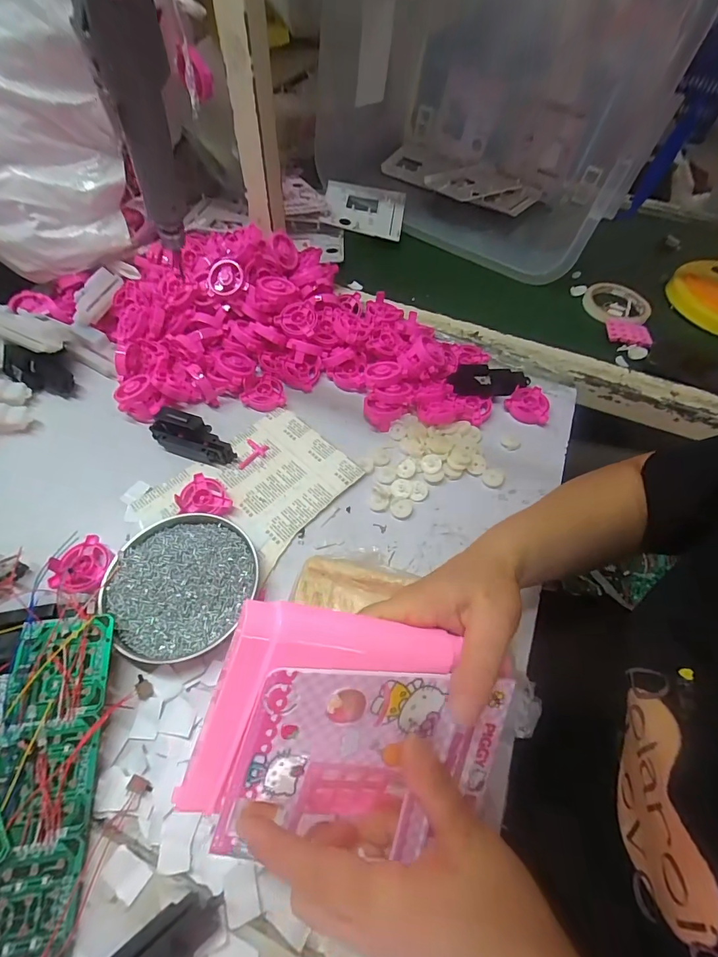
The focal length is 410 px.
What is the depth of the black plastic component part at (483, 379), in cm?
52.1
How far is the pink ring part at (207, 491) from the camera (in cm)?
43.6
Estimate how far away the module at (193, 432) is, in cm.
46.6
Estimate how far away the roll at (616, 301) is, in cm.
65.0
